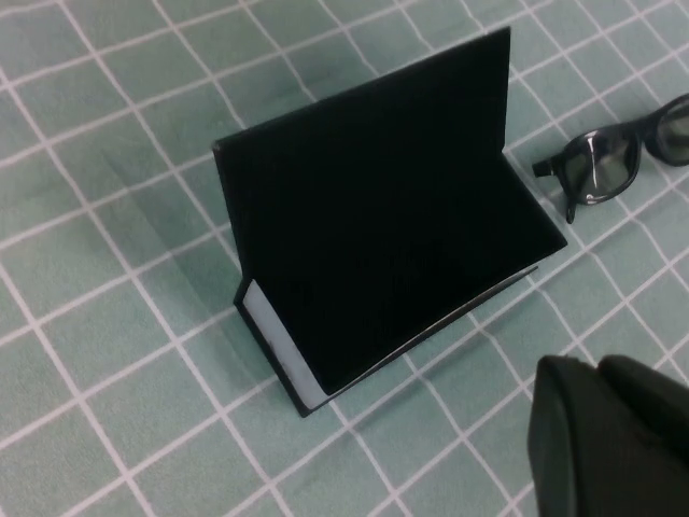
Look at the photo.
[request] Okay, pixel 218,485 versus pixel 537,69: which one's closer to the camera?
[reply] Pixel 218,485 is closer to the camera.
[request] distance from pixel 218,485 to pixel 476,459?
[reply] Estimated: 12cm.
[request] How far away from the viewer does pixel 476,459 sit?
[reply] 32cm or so.
[request] Pixel 85,347 — depth?
[reply] I'd say 29cm.
[request] What is the distance between the camera and pixel 220,219?
[reply] Maybe 33cm.
[request] Could you estimate how far pixel 289,434 is from the camera?
[reply] It's roughly 30cm from the lens.
[request] Estimate depth: pixel 643,298.
[reply] Roughly 38cm from the viewpoint.
